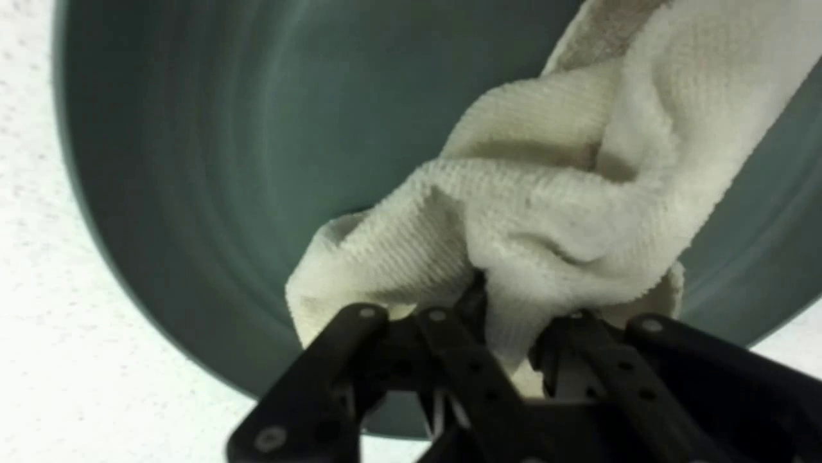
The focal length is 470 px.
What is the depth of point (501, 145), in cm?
13.1
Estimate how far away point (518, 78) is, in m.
0.147
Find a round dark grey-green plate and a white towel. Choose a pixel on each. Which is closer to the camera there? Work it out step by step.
Round dark grey-green plate: at (258, 110), depth ≈ 14.3 cm
White towel: at (563, 198), depth ≈ 11.7 cm
Compare the depths: 11.7 < 14.3
Closer to the camera: white towel
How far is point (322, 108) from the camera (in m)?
0.144
